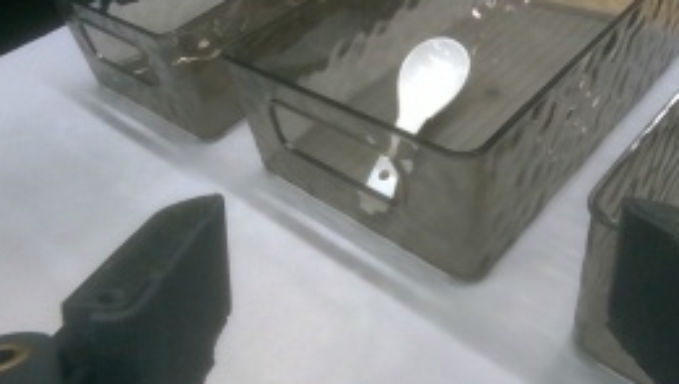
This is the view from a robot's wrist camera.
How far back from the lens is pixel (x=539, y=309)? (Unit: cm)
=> 23.6 centimetres
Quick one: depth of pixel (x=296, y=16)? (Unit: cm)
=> 31.1 centimetres
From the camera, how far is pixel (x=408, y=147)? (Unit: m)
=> 0.214 metres
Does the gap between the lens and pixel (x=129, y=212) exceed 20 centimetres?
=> Yes
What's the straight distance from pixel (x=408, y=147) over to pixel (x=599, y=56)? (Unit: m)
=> 0.106 metres
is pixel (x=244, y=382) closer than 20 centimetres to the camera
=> No
